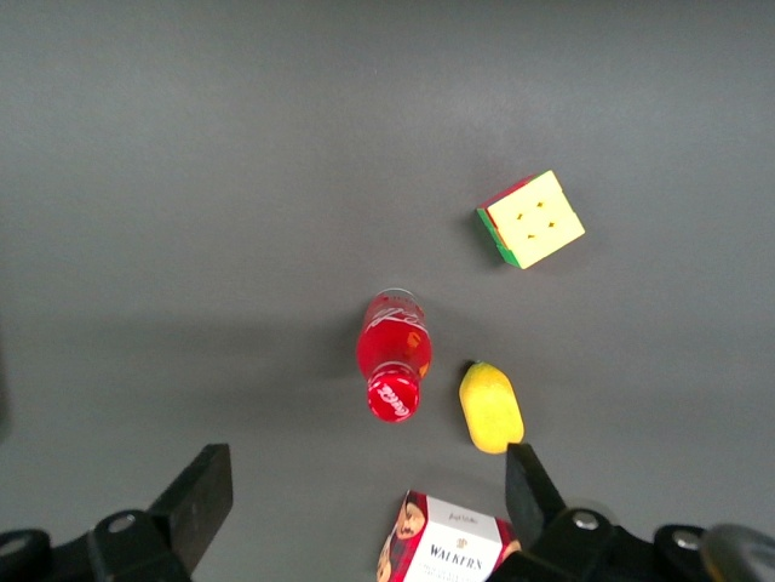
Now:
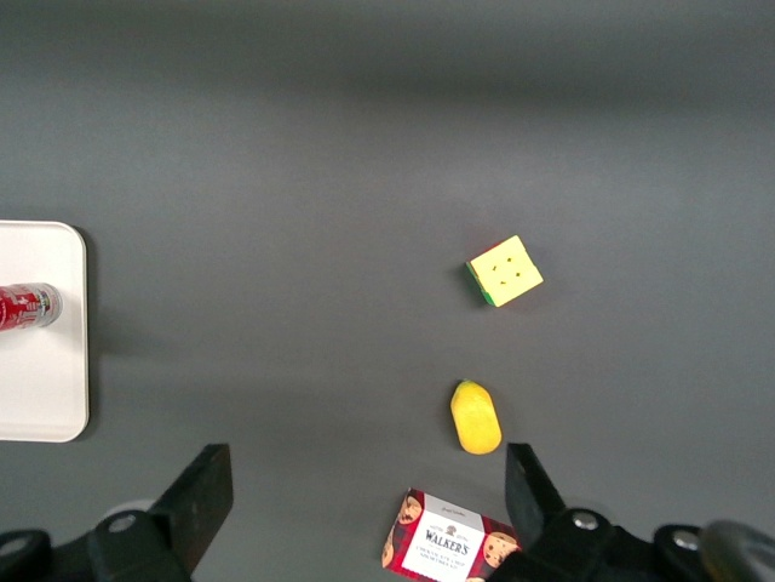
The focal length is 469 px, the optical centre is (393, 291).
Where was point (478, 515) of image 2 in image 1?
[493, 519]
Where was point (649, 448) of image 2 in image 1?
[700, 434]
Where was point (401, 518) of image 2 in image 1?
[399, 531]
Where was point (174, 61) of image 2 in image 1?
out of view
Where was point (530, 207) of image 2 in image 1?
[563, 134]
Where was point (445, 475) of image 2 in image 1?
[451, 474]
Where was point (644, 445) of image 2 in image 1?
[694, 431]
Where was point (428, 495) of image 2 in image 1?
[431, 498]
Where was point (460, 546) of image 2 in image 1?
[473, 561]
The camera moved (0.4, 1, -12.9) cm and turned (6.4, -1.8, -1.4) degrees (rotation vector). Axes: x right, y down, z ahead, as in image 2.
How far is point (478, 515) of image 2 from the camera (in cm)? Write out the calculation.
Match in image 1: (493, 519)
Lens distortion: small
Without the rotation = (493, 519) rotated by (-6.4, 1.8, 1.4) degrees = (509, 593)
Disparity in y = 593 - 515 = 78 px
Pixels from centre = 593 - 291 = 302 px
Depth = (focal length * move down - pixels from centre * move ahead) / disparity = (469 * 1 - 302 * (-12.9)) / 78 = (469 - (-3895.8)) / 78 = 4364.8 / 78 = 56.0 cm
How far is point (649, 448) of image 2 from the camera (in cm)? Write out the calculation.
Match in image 1: (700, 434)
Lens distortion: small
Without the rotation = (700, 434) rotated by (-6.4, 1.8, 1.4) degrees = (731, 506)
Disparity in x = 731 - 649 = 82 px
Pixels from centre = 731 - 393 = 338 px
Depth = (focal length * move right - pixels from centre * move ahead) / disparity = (469 * 0.4 - 338 * (-12.9)) / 82 = (187.6 - (-4360.2)) / 82 = 4547.8 / 82 = 55.5 cm
